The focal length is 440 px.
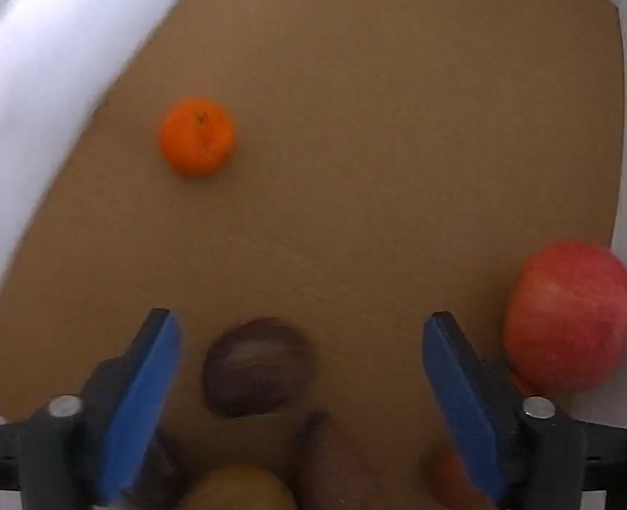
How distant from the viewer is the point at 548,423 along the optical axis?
75mm

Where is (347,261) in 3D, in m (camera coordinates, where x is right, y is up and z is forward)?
(0.015, -0.003, 0.194)

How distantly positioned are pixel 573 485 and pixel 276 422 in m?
0.140

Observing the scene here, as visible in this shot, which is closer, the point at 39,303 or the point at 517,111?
the point at 39,303

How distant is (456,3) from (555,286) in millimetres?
175

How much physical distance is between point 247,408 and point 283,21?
18.6 cm

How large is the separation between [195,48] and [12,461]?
201mm

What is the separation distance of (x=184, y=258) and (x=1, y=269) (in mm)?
94

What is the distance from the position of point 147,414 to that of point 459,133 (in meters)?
0.191

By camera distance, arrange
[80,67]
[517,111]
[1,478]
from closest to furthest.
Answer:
[1,478], [80,67], [517,111]

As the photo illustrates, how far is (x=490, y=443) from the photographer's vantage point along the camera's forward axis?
76 mm

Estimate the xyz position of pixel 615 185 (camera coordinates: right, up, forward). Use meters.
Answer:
(0.190, 0.037, 0.230)

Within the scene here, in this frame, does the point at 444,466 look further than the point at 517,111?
No

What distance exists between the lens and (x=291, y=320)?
0.187 metres

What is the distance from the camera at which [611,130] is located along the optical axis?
23.5cm

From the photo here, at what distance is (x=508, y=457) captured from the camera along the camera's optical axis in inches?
2.83

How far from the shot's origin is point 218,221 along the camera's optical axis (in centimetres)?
19.0

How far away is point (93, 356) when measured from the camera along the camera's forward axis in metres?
0.175

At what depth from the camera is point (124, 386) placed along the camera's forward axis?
85mm

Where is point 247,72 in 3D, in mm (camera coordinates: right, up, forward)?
(-32, 88, 202)

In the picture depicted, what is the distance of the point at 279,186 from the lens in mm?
194

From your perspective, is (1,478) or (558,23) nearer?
(1,478)

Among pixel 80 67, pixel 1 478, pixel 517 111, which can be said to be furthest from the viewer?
pixel 517 111
